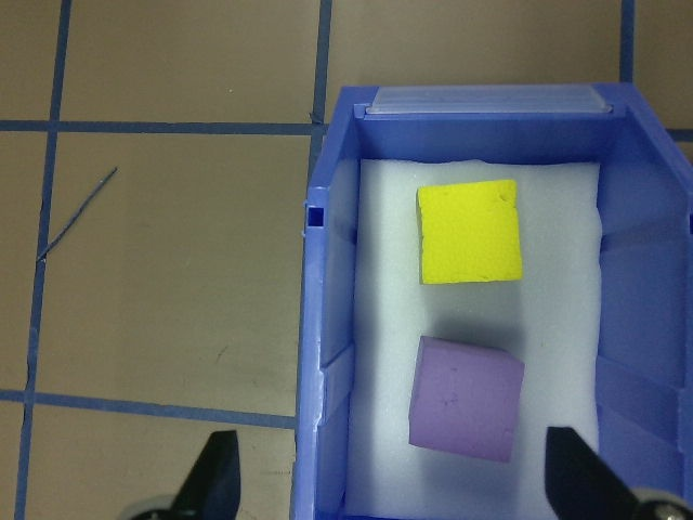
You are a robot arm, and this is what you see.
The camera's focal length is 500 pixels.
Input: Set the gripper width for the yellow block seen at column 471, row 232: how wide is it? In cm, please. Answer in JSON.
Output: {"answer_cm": 5.7}
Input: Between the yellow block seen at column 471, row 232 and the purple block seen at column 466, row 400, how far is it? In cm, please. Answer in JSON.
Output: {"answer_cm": 9.8}
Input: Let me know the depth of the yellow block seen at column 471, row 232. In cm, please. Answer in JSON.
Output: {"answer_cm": 29.4}
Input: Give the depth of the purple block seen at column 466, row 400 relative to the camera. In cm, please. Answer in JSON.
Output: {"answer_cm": 29.1}
